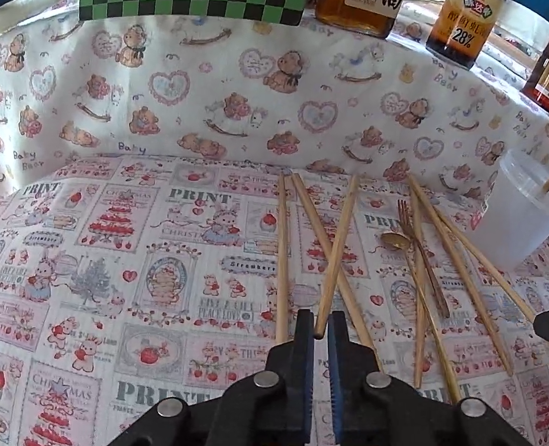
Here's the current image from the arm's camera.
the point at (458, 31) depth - 23 cm
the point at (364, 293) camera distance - 21 cm
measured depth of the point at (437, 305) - 21 cm
